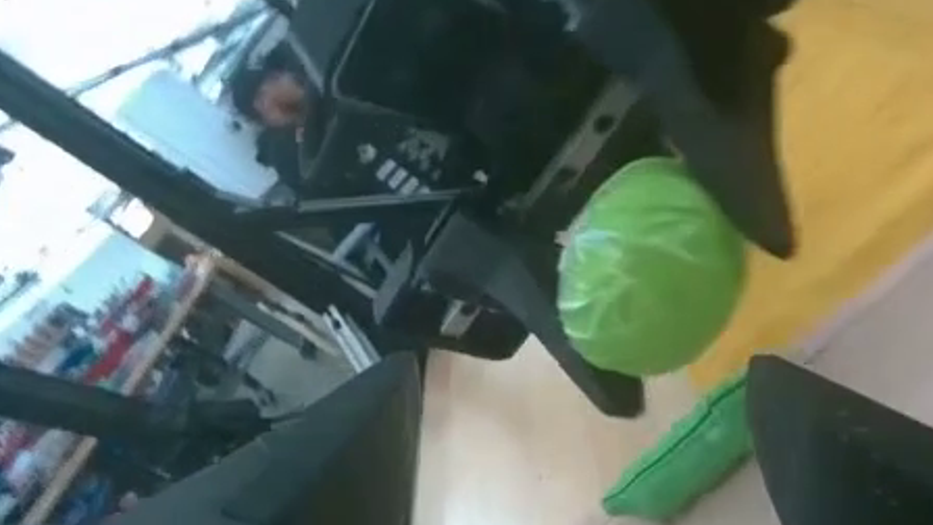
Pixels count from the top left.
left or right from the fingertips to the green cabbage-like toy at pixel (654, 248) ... right
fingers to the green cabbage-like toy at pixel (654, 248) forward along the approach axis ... 4 cm
